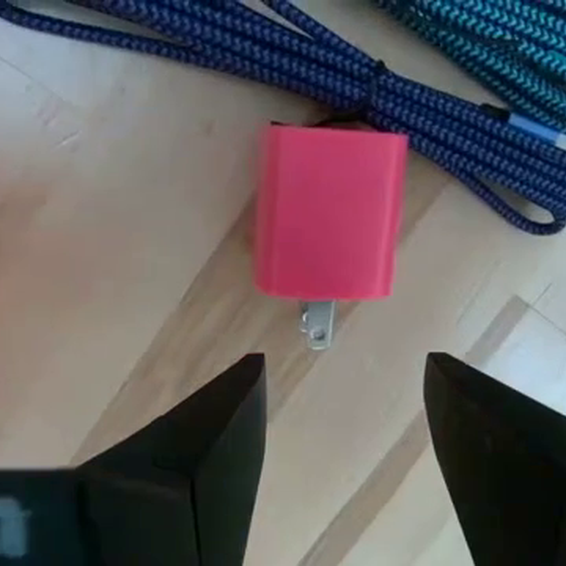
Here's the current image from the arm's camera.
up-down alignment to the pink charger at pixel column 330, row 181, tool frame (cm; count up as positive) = 3.9
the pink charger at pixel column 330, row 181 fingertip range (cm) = 4.3
